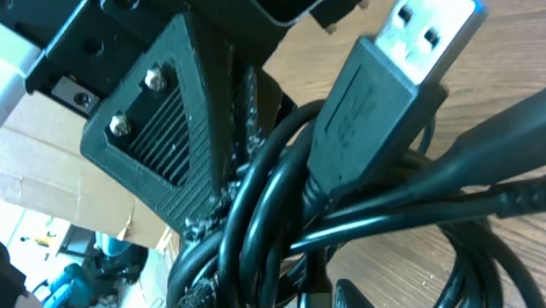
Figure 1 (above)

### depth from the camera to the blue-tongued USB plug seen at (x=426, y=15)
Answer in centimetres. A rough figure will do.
Roughly 6 centimetres

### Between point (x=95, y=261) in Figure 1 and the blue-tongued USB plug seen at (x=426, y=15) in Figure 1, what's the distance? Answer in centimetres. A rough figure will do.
Roughly 375 centimetres

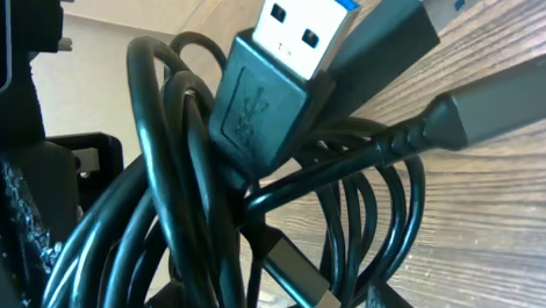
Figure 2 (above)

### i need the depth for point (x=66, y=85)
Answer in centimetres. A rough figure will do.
Roughly 86 centimetres

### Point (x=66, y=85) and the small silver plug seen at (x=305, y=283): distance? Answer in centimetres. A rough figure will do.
Roughly 91 centimetres

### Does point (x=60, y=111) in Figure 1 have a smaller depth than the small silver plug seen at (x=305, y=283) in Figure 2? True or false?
False

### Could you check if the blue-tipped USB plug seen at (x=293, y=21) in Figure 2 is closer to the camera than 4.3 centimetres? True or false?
False

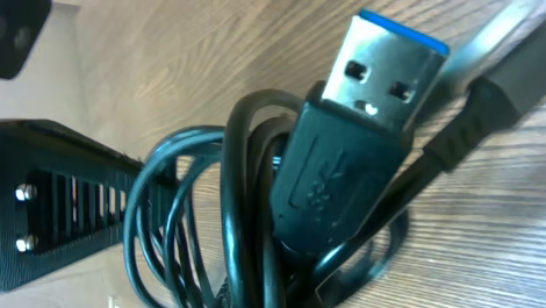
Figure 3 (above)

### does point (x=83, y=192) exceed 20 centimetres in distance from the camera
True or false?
False

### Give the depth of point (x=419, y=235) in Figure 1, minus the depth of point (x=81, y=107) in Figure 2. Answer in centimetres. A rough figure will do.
-48 centimetres

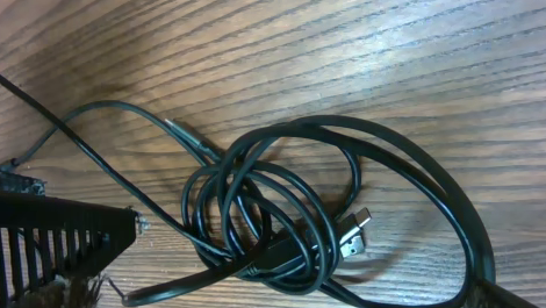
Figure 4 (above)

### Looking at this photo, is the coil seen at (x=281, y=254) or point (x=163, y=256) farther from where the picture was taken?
Point (x=163, y=256)

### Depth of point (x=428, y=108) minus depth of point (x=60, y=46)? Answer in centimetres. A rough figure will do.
Roughly -7 centimetres

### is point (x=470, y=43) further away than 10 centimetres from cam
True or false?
True

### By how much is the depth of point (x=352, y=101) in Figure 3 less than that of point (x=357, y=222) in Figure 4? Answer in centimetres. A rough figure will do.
12 centimetres

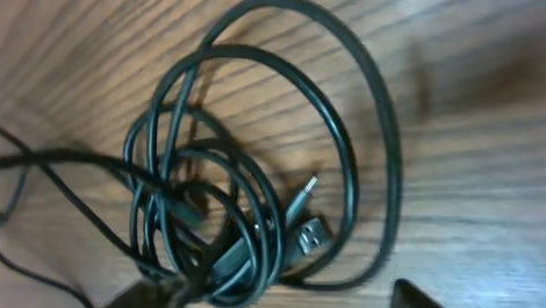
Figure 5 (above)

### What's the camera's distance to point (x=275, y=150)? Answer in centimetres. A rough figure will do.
Roughly 17 centimetres

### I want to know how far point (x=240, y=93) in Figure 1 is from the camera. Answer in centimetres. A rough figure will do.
Roughly 13 centimetres

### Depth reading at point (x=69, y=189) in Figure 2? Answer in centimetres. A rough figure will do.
Roughly 11 centimetres

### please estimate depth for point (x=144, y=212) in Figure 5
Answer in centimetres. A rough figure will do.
Roughly 21 centimetres

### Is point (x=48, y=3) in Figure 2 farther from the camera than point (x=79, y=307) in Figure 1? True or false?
False

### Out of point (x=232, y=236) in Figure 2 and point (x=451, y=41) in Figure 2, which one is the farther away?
Point (x=451, y=41) in Figure 2

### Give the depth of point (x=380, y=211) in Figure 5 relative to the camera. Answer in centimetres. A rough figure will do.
Roughly 15 centimetres

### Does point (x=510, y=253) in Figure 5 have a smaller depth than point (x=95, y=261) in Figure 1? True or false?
True

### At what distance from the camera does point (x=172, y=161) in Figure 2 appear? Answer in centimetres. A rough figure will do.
Roughly 8 centimetres

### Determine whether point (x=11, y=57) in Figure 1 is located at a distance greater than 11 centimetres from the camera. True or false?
True

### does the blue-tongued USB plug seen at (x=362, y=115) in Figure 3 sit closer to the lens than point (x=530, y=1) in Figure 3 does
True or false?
True

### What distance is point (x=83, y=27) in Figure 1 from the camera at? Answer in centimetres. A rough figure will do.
Roughly 14 centimetres

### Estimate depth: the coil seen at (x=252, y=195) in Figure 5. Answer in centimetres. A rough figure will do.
Roughly 17 centimetres

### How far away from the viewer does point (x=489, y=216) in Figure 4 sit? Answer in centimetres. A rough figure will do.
Roughly 18 centimetres

